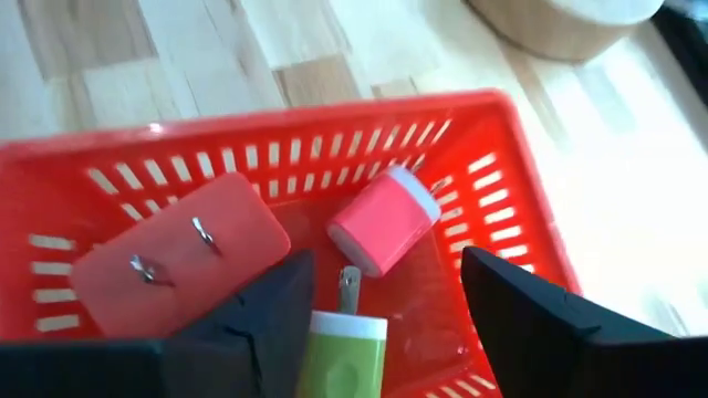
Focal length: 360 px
Query: Along the viewing direction, how far away is the pink block at (x=389, y=216)?
a) 13.2 cm
b) 6.3 cm
Result: a) 13.2 cm
Query: wrist cam: the pink block at (x=389, y=216) above or below the jaws' center line, how far
Result: up 0.3 cm
